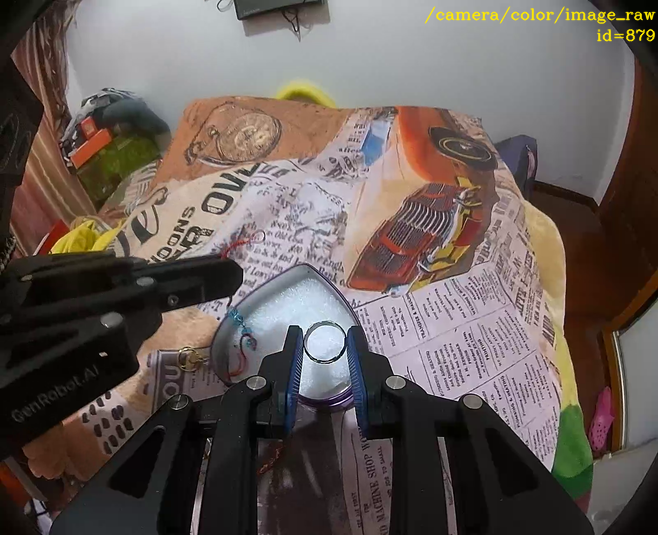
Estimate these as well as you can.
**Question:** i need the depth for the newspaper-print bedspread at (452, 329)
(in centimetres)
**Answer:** about 16.2 cm

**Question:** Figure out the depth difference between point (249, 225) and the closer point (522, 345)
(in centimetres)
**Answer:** about 8.9 cm

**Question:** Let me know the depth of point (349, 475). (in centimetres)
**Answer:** about 11.1 cm

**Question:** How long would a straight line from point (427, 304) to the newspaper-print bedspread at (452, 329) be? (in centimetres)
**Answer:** about 2.8 cm

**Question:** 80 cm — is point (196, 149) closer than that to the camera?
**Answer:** yes

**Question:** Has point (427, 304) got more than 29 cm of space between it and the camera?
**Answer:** no

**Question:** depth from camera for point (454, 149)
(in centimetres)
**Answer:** about 39.1 cm

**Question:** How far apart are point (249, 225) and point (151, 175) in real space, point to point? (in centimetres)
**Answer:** about 88.8 cm

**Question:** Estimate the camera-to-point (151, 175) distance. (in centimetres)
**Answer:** about 78.6 cm

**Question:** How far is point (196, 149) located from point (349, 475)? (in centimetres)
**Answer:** about 56.6 cm

